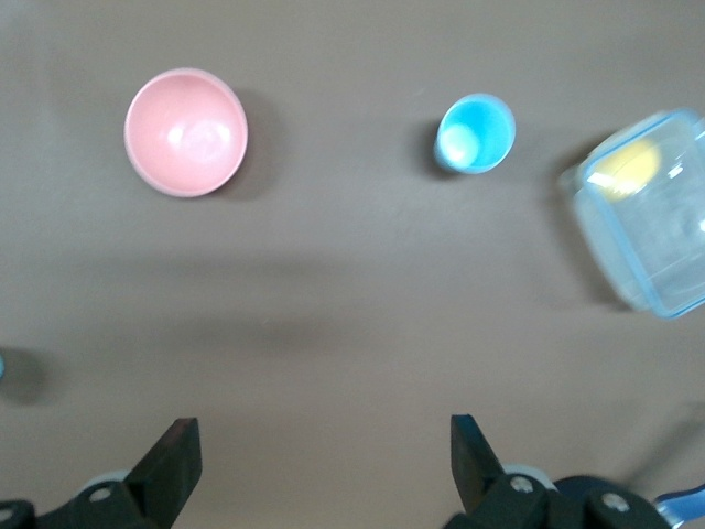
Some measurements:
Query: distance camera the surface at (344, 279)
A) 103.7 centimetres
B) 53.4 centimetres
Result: B
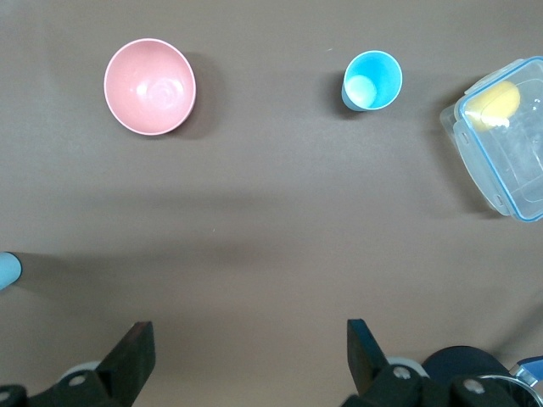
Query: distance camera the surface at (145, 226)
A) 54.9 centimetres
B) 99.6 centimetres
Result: A
